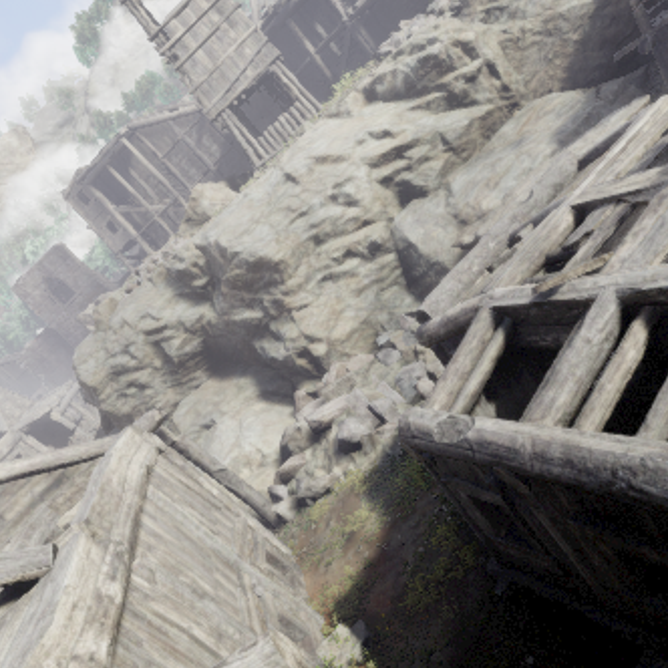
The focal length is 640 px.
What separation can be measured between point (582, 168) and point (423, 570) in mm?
7975

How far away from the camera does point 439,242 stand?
1839 cm

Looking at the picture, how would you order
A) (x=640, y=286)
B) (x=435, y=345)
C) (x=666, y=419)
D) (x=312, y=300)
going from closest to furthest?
(x=666, y=419) < (x=640, y=286) < (x=435, y=345) < (x=312, y=300)

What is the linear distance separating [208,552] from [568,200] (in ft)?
26.9

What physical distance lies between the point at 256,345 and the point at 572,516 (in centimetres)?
1498

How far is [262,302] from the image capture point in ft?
65.4

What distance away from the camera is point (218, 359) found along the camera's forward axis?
885 inches

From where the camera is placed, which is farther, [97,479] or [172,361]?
[172,361]

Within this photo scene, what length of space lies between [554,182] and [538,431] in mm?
7509

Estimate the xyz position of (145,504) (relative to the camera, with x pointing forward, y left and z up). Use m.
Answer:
(10.41, 3.14, -2.84)

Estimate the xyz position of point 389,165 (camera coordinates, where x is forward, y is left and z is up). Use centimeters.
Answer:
(2035, -166, 510)

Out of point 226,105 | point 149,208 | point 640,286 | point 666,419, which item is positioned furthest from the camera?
point 149,208

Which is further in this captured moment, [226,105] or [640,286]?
[226,105]

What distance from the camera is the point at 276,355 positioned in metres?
19.3

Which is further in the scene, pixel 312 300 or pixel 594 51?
pixel 594 51

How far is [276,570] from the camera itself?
1269cm

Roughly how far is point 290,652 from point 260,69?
26083 millimetres

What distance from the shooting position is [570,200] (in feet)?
32.8

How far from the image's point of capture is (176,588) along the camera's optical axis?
866cm

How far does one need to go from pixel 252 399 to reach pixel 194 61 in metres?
14.6

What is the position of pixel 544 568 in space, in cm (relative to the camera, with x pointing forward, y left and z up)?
(801, -264, -298)

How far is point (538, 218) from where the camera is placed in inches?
431

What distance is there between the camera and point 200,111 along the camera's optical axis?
149ft
